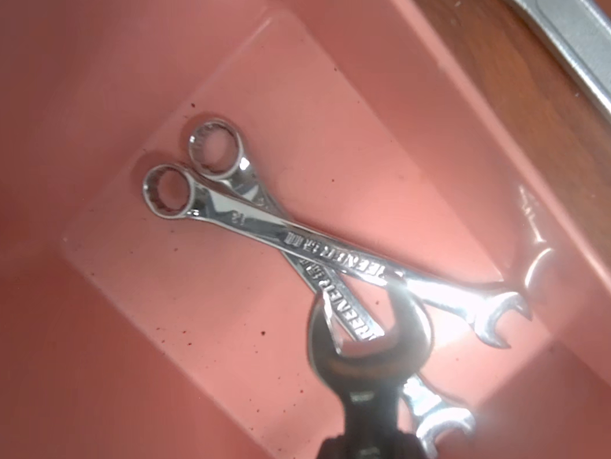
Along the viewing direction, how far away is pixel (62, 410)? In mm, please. 145 mm
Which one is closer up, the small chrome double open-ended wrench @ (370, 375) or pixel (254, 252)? The small chrome double open-ended wrench @ (370, 375)
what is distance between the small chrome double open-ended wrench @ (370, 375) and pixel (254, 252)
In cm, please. 9.8 cm
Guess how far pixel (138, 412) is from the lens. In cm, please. 16.4 cm
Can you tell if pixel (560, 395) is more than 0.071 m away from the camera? Yes
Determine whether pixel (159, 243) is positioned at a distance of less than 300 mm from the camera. Yes
